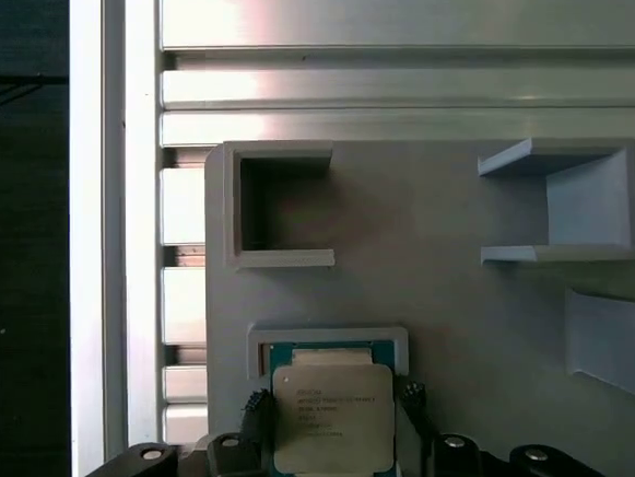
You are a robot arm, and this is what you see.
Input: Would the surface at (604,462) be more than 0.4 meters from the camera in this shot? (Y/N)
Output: N
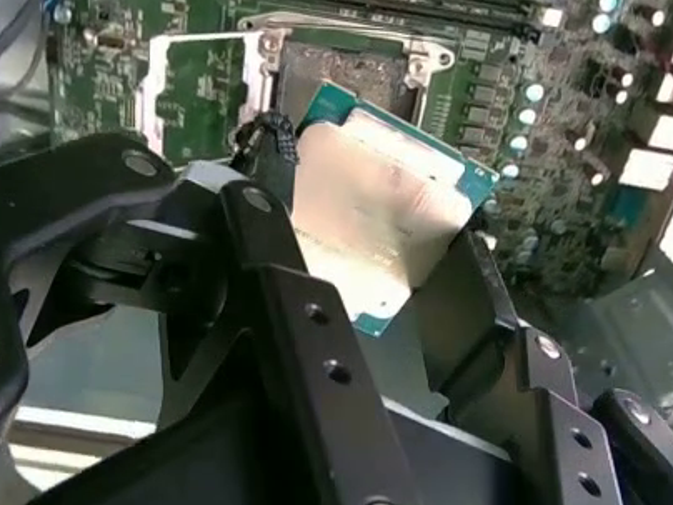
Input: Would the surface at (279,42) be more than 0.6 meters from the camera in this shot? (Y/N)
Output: N
